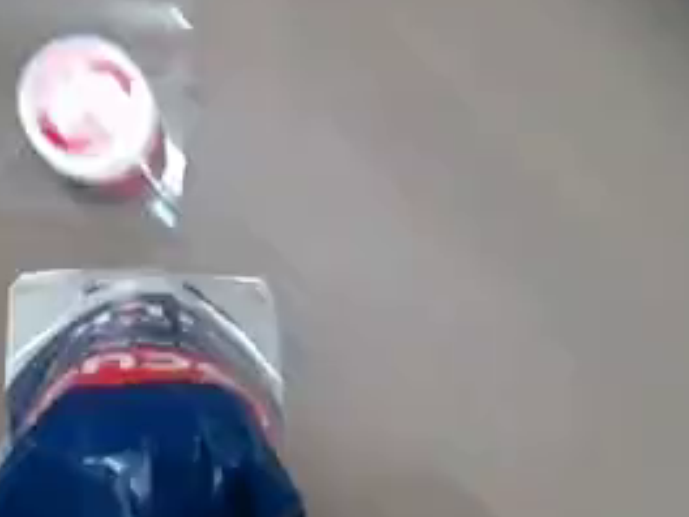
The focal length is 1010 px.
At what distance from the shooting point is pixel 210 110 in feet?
1.755

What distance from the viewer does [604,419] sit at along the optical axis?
1.822 feet

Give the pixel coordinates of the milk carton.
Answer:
[123,507]

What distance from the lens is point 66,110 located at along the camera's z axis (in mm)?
415

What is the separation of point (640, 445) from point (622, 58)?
203mm

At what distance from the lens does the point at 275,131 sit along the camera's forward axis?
53.9 cm

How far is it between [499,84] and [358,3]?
86mm

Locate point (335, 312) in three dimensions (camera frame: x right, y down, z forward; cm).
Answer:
(-0.6, 2.8, 54.1)

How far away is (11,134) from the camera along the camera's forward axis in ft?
1.715

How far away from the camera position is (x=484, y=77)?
551 mm

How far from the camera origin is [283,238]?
53.8 cm

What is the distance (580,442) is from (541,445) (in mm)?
20

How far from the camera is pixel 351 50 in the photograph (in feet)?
1.783

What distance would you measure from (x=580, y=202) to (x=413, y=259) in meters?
0.093

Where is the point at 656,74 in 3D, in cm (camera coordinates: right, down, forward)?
(16.1, -9.7, 56.0)
